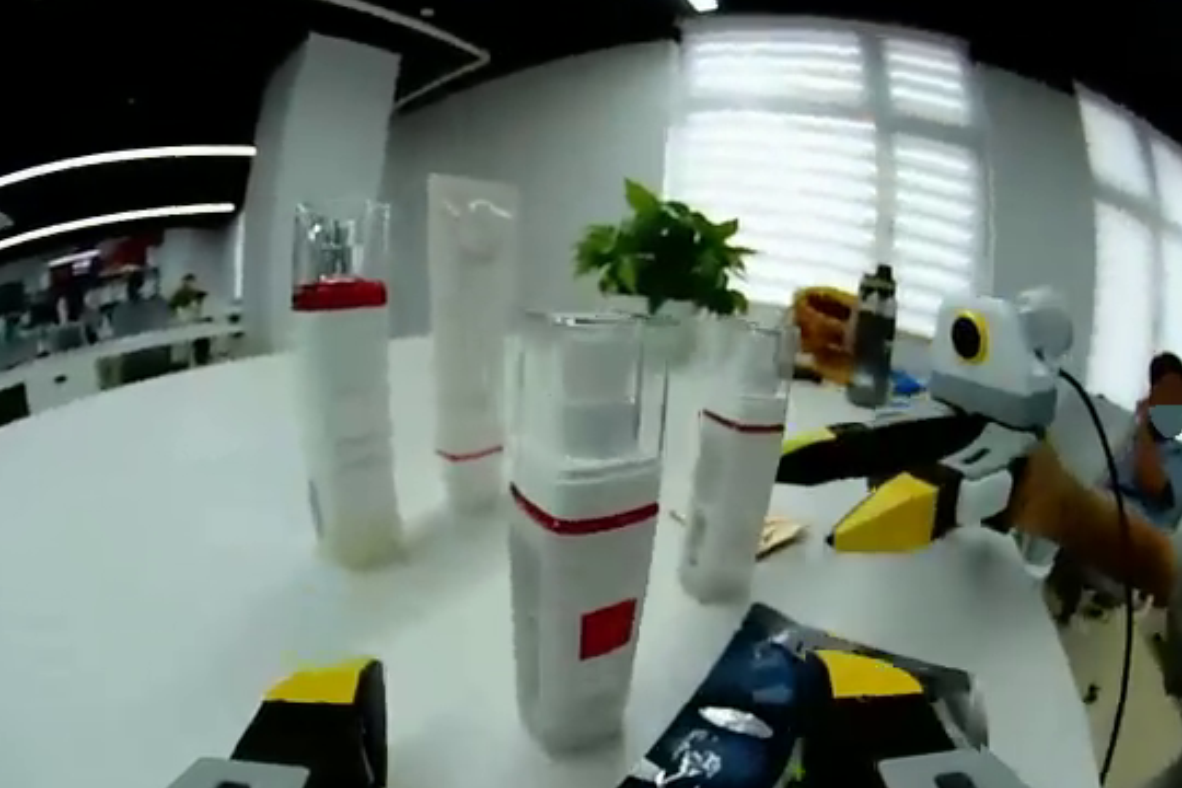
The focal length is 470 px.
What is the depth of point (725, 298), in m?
0.880
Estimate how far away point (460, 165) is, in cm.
282.9
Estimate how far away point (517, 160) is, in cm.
258.5
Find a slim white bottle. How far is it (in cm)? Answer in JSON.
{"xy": [592, 401], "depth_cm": 8.8}
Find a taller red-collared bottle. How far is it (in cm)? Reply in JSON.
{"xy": [338, 241], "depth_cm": 15.5}
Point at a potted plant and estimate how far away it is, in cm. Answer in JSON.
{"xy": [670, 259], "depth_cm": 82.4}
